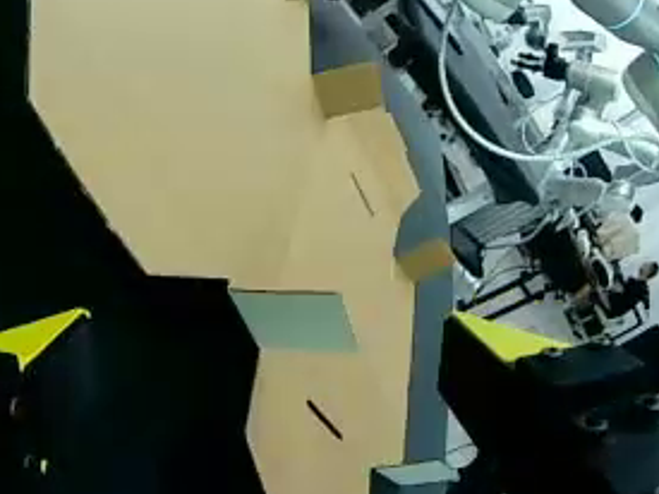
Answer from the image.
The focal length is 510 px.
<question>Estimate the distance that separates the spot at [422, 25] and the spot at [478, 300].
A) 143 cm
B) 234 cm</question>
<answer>A</answer>
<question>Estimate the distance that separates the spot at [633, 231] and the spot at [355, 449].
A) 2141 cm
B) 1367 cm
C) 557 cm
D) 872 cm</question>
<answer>C</answer>
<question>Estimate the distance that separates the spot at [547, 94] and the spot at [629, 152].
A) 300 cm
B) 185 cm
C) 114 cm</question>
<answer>A</answer>
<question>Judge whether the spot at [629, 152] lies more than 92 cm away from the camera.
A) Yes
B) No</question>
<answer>A</answer>
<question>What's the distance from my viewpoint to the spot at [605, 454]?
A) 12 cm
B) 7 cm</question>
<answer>B</answer>
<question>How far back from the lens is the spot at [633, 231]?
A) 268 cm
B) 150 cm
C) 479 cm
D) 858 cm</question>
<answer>C</answer>
